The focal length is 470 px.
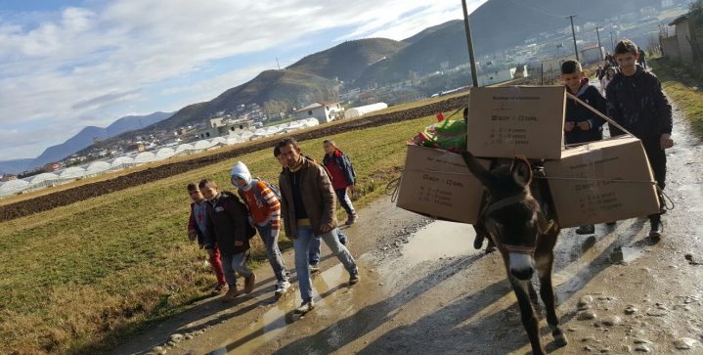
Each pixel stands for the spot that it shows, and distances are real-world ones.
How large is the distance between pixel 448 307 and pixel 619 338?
5.89 feet

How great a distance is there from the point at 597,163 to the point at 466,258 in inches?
115

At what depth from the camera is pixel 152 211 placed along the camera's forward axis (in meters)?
20.9

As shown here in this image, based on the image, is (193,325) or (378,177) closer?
(193,325)

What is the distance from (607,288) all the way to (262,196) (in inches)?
174

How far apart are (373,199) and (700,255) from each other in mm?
7883

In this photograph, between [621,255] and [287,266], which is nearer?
[621,255]

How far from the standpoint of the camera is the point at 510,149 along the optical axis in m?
4.20

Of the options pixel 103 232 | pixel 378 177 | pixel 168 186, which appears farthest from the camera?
pixel 168 186

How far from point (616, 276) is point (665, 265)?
528mm

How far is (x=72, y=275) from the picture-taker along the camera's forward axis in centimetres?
1164

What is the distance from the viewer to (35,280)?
11930 millimetres

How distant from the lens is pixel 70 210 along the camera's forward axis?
29797 millimetres

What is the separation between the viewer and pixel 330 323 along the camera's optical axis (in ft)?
18.6

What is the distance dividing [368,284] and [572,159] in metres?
3.48

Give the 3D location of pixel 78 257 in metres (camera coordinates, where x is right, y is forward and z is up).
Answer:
(-8.07, 13.83, -2.37)

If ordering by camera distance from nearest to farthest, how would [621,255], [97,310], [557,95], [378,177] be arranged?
[557,95], [621,255], [97,310], [378,177]

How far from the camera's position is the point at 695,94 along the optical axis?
1559 centimetres

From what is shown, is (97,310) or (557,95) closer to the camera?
(557,95)

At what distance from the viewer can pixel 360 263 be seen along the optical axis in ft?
25.2

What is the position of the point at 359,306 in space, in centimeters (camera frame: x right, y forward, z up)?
(10, 595, -164)

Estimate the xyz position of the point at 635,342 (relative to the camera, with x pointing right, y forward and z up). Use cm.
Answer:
(236, 389, -138)

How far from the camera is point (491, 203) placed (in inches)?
148
